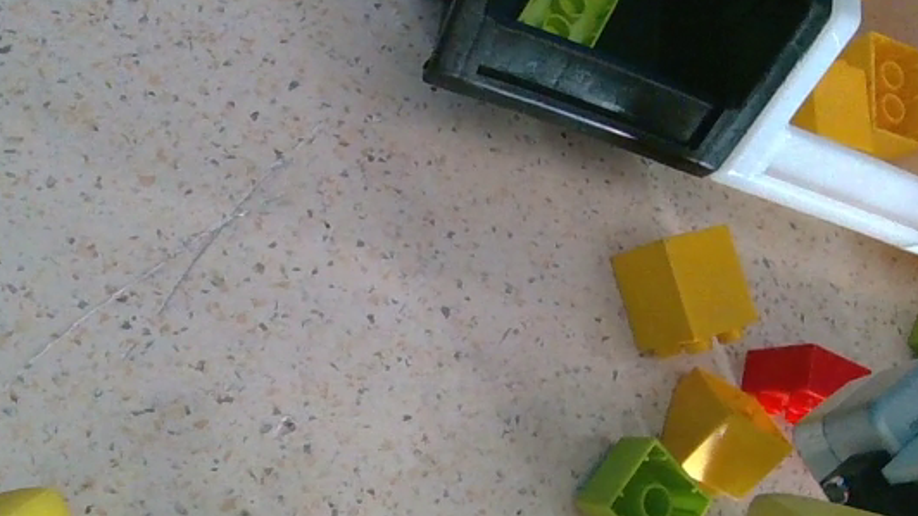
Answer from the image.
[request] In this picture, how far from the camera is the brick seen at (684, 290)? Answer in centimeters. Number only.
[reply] 23.7
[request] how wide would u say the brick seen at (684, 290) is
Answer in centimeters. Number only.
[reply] 4.3
